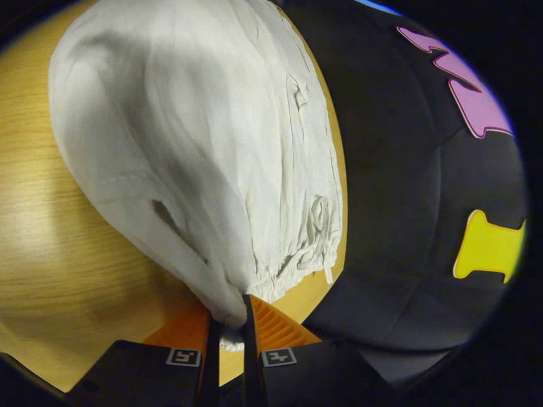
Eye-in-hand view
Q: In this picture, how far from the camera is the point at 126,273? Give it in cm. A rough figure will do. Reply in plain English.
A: From where the picture was taken, the point at 126,273 is about 8 cm away.
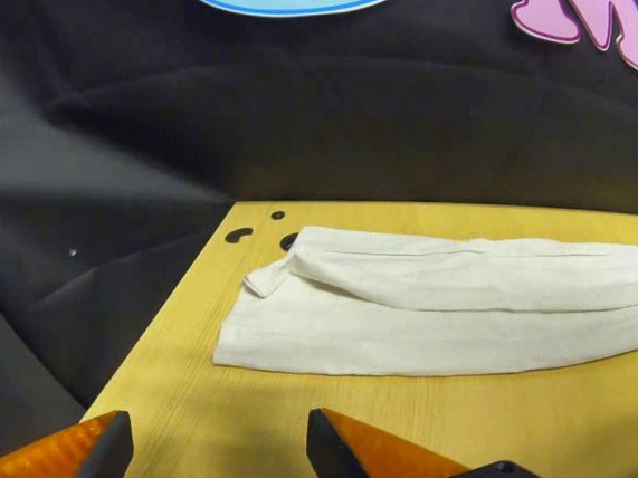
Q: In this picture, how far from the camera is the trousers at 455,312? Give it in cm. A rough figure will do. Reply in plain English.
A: From where the picture was taken, the trousers at 455,312 is about 37 cm away.
